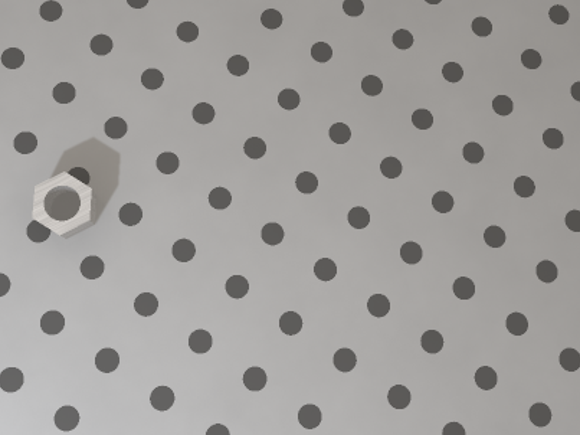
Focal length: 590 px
nearer the camera, the nut at pixel x=51, y=193 or the spot at x=441, y=105 ... The nut at pixel x=51, y=193
measured distance the nut at pixel x=51, y=193 to the spot at x=20, y=114 ... 2.7 inches
the spot at x=173, y=77 ↔ the spot at x=330, y=247 distance ... 6.8 inches
point-to-point distance the spot at x=42, y=16–the spot at x=448, y=115 ... 12.5 inches
range the spot at x=320, y=137 to the spot at x=441, y=105 ... 3.9 inches
the spot at x=173, y=77 depth (from camera) ... 17.2 inches
